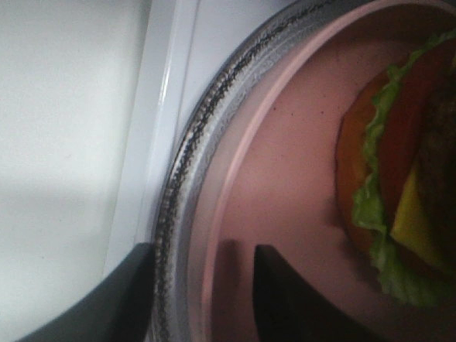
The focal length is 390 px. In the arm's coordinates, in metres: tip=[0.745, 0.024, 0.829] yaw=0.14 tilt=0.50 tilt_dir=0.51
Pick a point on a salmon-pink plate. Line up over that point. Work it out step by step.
Salmon-pink plate: pixel (286, 193)
Going straight down, the gripper lands at: (216, 295)
Gap right in the picture ≈ 0.051 m
Gap up in the picture ≈ 0.019 m
Picture right, in the arm's axes = (cos(yaw), sin(yaw)) = (cos(0.14), sin(0.14)) = (0.990, 0.140)
Picture up, in the arm's axes = (-sin(yaw), cos(yaw)) = (-0.140, 0.990)
Move = gap right × picture right + gap up × picture up = 0.051 × (0.990, 0.140) + 0.019 × (-0.140, 0.990) = (0.048, 0.026) m
New position = tip + move = (0.745, 0.024) + (0.048, 0.026) = (0.793, 0.050) m
Length of the move = √(0.048² + 0.026²) = 0.055 m
Lined up to begin with (within 0.02 m)? 0.055 ≥ 0.02, so no
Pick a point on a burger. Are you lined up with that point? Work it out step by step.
Burger: pixel (406, 163)
Going straight down, the gripper lands at: (216, 295)
Gap right in the picture ≈ 0.072 m
Gap up in the picture ≈ 0.037 m
Picture right, in the arm's axes = (cos(yaw), sin(yaw)) = (cos(0.14), sin(0.14)) = (0.990, 0.140)
Picture up, in the arm's axes = (-sin(yaw), cos(yaw)) = (-0.140, 0.990)
Move = gap right × picture right + gap up × picture up = 0.072 × (0.990, 0.140) + 0.037 × (-0.140, 0.990) = (0.066, 0.047) m
New position = tip + move = (0.745, 0.024) + (0.066, 0.047) = (0.811, 0.071) m
Length of the move = √(0.066² + 0.047²) = 0.081 m
Lined up (within 0.02 m)? 0.081 ≥ 0.02, so no
